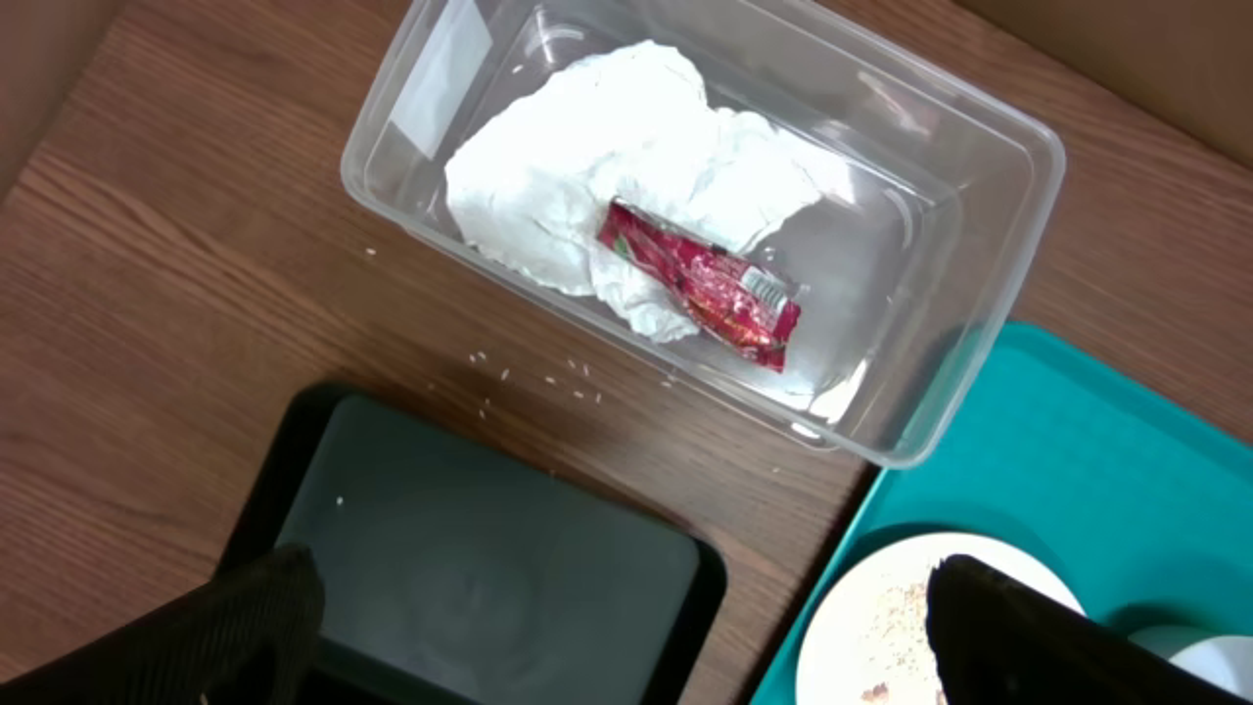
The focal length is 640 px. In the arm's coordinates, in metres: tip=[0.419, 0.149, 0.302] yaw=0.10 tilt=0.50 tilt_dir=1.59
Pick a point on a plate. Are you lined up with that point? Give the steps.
Plate: at (872, 610)
Going straight down, the gripper lands at: (606, 430)
Offset right in the picture ~ 0.166 m
Offset up in the picture ~ -0.109 m
Picture right, in the arm's axes = (cos(yaw), sin(yaw)) = (cos(0.10), sin(0.10)) = (0.995, 0.100)
Picture up, in the arm's axes = (-sin(yaw), cos(yaw)) = (-0.100, 0.995)
Move = offset right * picture right + offset up * picture up = 0.166 * (0.995, 0.100) + (-0.109) * (-0.100, 0.995) = (0.176, -0.092) m
New position = tip + move = (0.419, 0.149) + (0.176, -0.092) = (0.595, 0.057) m
Distance to move = sqrt(0.176**2 + (-0.092)**2) = 0.199 m
Lined up (within 0.02 m)? 0.199 >= 0.02, so no
